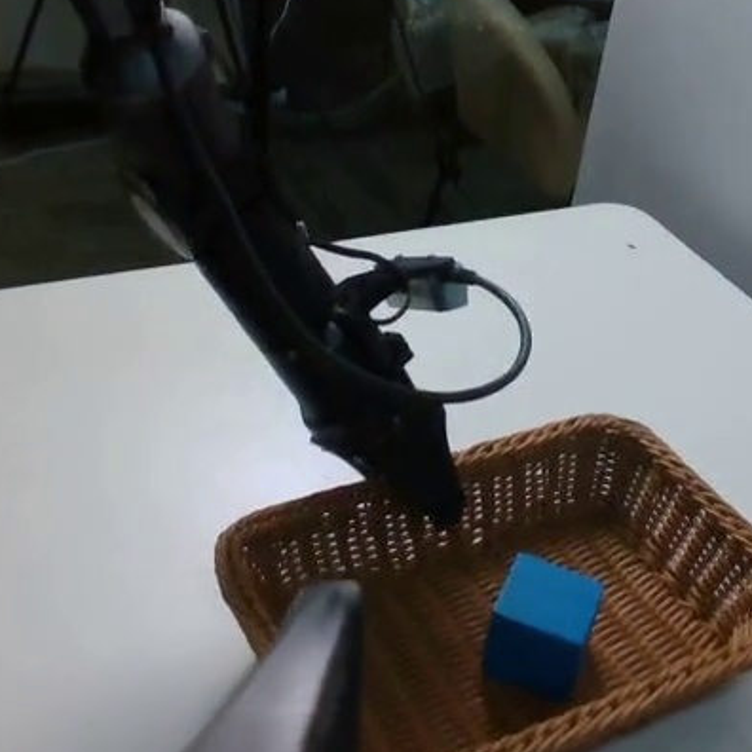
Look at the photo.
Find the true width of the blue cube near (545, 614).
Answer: 4.9 cm
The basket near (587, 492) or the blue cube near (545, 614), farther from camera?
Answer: the basket
